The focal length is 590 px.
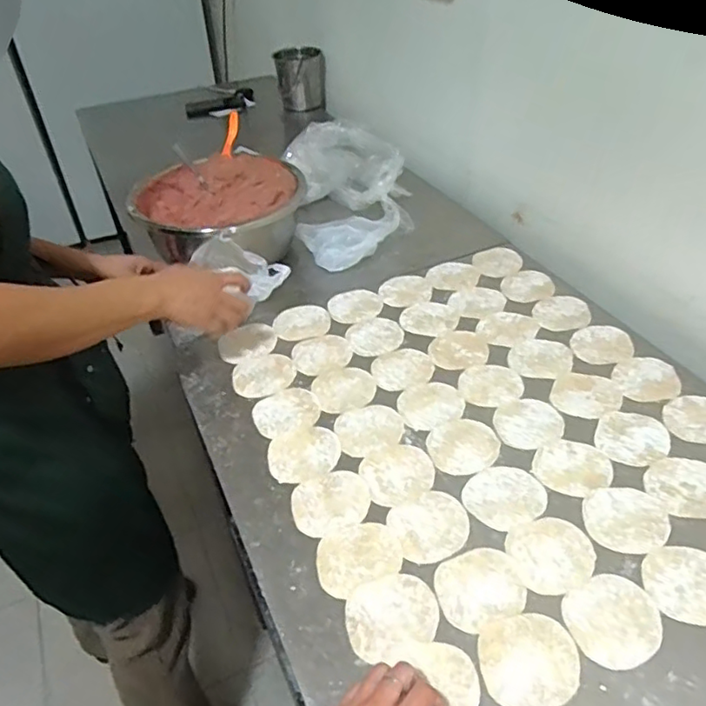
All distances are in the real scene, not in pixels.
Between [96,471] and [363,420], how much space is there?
0.370 metres

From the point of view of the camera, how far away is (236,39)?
77.39 inches

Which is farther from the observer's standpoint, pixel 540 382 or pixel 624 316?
pixel 624 316

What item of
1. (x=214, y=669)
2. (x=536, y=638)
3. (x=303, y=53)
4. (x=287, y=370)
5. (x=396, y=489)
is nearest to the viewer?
(x=536, y=638)

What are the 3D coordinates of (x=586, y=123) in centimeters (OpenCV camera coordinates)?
(38.7, -37.9, 98.3)

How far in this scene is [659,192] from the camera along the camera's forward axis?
0.889 meters

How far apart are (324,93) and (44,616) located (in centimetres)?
142.9

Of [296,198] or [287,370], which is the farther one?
[296,198]

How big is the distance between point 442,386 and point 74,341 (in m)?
0.438

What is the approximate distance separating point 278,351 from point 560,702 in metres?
0.523

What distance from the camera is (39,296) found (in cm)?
57.7

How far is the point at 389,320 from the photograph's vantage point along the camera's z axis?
2.866ft

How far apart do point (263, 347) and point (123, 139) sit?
120.0 cm

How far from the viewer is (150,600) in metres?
0.859

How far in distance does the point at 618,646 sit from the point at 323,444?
35.7 centimetres

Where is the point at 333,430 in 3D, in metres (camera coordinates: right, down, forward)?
(-0.024, 0.094, 0.718)

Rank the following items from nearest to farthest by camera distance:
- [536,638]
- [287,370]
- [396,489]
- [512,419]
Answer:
1. [536,638]
2. [396,489]
3. [512,419]
4. [287,370]

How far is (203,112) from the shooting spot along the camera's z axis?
151.0 centimetres

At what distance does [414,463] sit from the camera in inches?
26.62

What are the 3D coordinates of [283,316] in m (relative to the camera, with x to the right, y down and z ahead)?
(-0.103, -0.055, 0.880)

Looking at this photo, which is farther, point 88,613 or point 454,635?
point 88,613

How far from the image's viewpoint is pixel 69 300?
604mm

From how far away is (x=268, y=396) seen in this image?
0.762 m
